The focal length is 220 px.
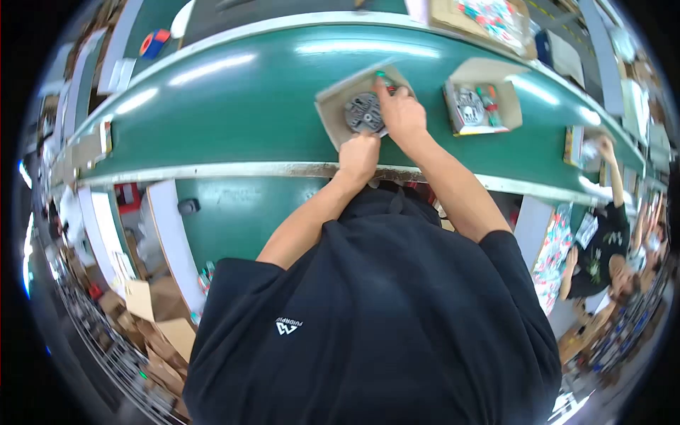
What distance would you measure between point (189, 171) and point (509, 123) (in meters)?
0.984

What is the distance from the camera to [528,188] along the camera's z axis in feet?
1.756

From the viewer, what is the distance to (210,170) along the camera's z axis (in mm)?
570

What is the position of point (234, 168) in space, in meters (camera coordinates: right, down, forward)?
(-0.349, -0.124, 0.571)

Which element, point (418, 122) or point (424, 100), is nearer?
point (418, 122)

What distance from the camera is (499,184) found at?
544 mm

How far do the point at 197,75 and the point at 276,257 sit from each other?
3.195 feet

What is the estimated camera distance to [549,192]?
1.751 feet

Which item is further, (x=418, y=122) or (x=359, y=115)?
(x=359, y=115)

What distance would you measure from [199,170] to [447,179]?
69.3 cm

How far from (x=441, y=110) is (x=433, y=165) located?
0.898 feet

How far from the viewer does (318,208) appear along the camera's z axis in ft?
1.229

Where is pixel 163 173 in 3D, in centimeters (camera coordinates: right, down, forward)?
(-68.8, -13.3, 56.0)

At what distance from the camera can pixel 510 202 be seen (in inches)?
47.03

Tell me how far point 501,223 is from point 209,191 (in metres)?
0.765

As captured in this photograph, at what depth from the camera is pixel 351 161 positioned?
1.392 ft

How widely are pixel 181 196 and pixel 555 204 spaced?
1.392 metres

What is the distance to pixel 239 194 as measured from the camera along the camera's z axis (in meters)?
0.591

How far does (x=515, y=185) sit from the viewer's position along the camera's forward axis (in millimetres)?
531

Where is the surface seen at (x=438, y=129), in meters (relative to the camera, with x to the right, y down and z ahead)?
(0.227, -0.210, 0.510)
